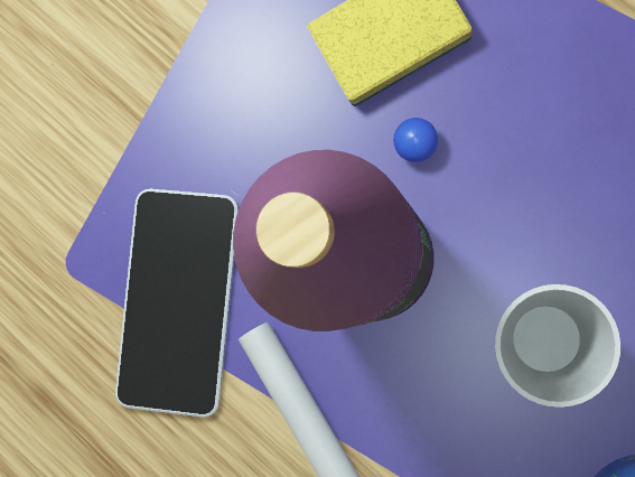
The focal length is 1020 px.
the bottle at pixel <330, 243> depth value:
0.43 metres.
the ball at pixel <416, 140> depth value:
0.69 metres.
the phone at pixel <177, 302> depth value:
0.73 metres.
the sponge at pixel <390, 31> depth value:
0.70 metres.
